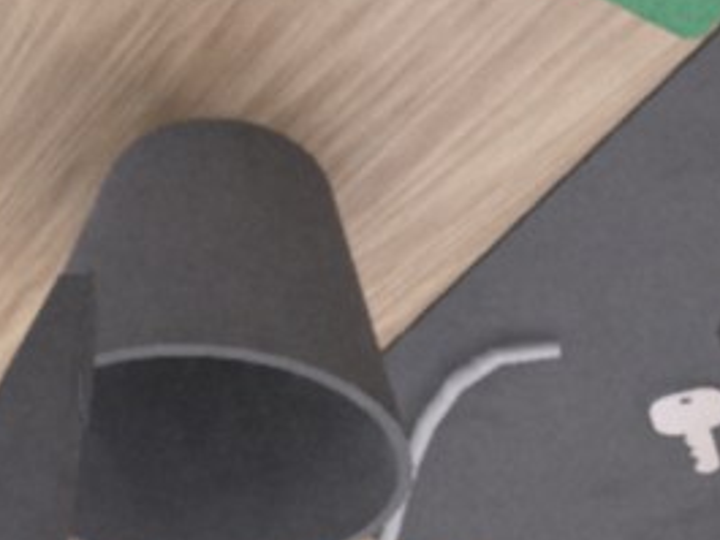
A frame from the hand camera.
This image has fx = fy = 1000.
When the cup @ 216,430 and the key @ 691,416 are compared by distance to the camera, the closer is the cup.
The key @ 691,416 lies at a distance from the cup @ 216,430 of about 0.162 metres.
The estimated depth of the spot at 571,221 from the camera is 0.276 metres.
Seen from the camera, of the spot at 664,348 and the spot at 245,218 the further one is the spot at 664,348.
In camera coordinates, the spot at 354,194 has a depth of 0.267 metres.
